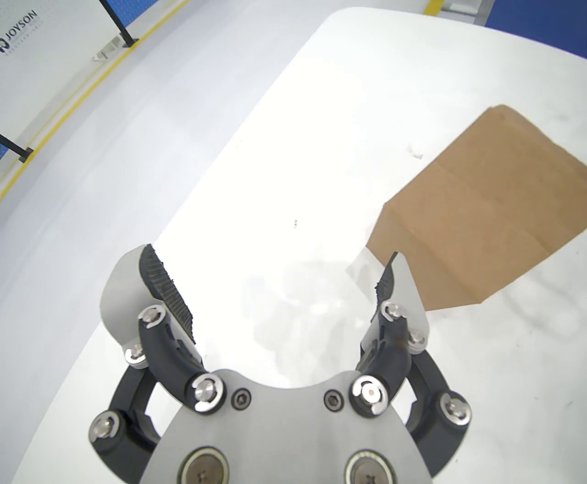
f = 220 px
* **point (x=503, y=324) z-depth:** 177 mm
* **range offset point (x=69, y=58) behind point (x=426, y=429):** 1517 mm
* **point (x=487, y=281) distance from lens:** 120 mm
* **nearer of point (x=446, y=137) and point (x=432, y=17):** point (x=446, y=137)
* **viewer distance to point (x=216, y=169):** 294 mm
* **distance point (x=426, y=429) to point (x=432, y=17):** 542 mm
